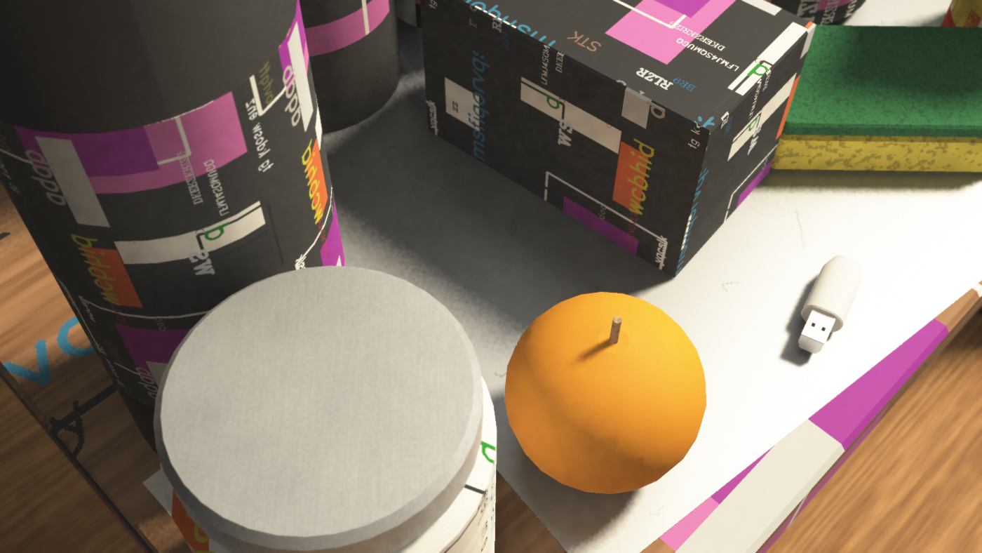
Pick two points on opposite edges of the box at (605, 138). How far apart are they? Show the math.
Physical size: about 12.8 cm
Edge pixels: (443, 138), (778, 138)
Apparent size = 778 - 443 = 335 px
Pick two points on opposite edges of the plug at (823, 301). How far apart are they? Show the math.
Physical size: about 1.4 cm
Edge pixels: (809, 295), (848, 312)
Apparent size = sqrt((848 - 809)^2 + (312 - 295)^2) = 43 px
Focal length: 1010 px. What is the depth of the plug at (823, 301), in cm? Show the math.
Distance = focal length * physical size / apparent size = 1010 * 1.4 / 43 = 32.9 cm
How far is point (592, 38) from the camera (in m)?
0.33
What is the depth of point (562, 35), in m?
0.33
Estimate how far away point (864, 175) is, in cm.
39.5
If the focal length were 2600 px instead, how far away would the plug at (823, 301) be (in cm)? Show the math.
Distance = focal length * physical size / apparent size = 2600 * 1.4 / 43 = 84.7 cm
